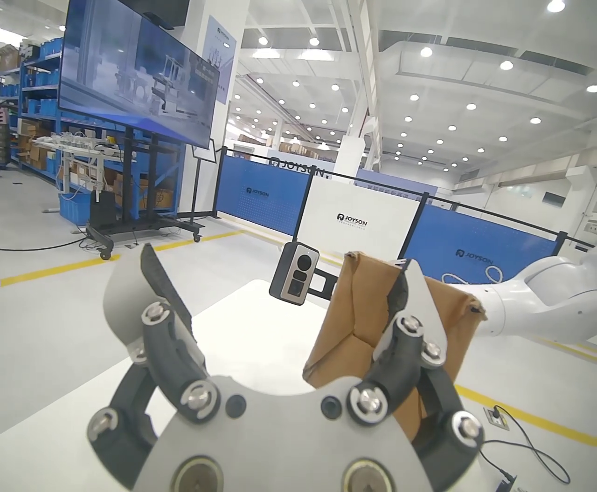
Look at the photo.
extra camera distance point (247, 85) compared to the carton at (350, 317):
4.70 m
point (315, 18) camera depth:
3.51 m
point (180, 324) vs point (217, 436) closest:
point (217, 436)
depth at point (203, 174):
3.24 m
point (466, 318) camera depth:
0.13 m
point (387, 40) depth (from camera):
3.84 m
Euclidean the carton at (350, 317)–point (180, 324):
0.11 m
